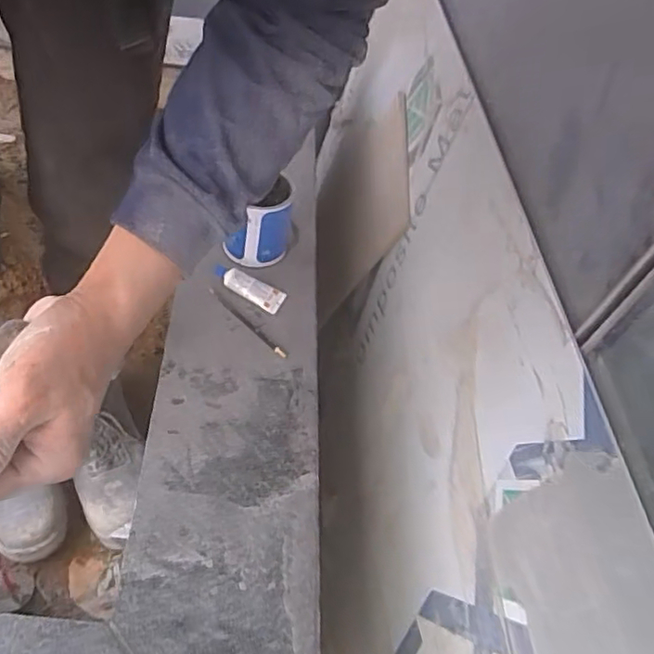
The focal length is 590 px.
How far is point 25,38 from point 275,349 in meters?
0.50

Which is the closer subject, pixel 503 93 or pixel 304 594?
pixel 304 594

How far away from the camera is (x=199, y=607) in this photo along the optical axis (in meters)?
0.61

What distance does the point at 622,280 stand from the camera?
1.914 feet

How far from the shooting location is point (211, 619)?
60.1cm

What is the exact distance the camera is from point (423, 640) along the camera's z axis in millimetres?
809

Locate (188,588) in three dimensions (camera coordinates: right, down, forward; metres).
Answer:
(-0.152, 0.277, 0.616)

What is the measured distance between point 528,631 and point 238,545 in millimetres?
296

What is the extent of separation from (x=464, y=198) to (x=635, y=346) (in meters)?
0.40

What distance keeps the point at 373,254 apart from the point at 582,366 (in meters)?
0.67

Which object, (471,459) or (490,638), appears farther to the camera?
(471,459)

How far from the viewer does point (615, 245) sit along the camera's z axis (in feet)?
1.96

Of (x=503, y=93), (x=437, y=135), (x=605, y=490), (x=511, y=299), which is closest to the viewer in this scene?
(x=605, y=490)

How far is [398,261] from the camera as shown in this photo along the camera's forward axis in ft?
3.60

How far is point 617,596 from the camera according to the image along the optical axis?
1.722ft

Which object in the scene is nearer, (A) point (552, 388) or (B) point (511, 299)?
(A) point (552, 388)

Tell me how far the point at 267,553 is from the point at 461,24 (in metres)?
0.90

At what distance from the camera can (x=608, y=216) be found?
61.3 centimetres

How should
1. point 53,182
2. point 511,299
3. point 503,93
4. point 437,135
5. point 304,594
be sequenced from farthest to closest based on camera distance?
point 437,135
point 503,93
point 511,299
point 304,594
point 53,182

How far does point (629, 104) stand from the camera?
1.981 ft

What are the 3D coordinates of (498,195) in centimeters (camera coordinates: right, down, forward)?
(21.0, -17.2, 81.4)

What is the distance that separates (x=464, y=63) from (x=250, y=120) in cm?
79.1

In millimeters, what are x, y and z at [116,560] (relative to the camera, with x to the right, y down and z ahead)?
(-285, 310, 751)
